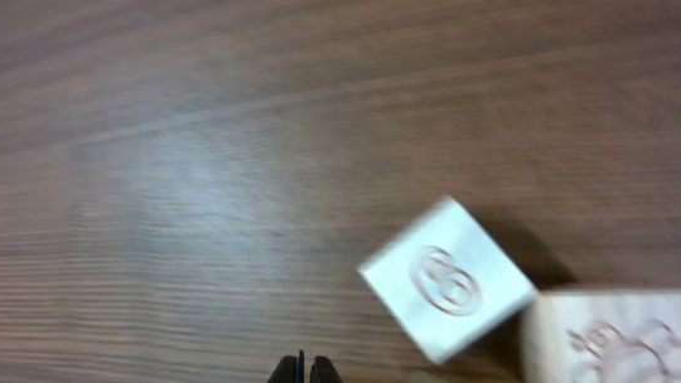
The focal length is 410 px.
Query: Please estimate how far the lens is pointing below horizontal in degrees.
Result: 73
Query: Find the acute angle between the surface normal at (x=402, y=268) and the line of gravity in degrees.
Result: 0
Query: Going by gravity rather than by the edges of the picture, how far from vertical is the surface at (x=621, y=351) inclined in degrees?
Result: 89
